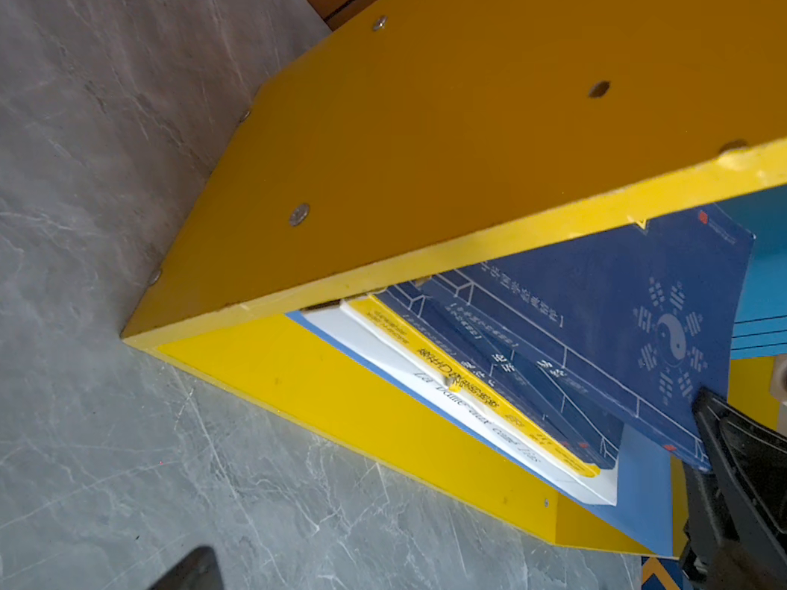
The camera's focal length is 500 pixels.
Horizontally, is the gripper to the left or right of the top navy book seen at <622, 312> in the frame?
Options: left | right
left

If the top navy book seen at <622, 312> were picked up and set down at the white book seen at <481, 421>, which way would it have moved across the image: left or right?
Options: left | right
left

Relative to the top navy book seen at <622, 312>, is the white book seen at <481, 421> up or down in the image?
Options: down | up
down

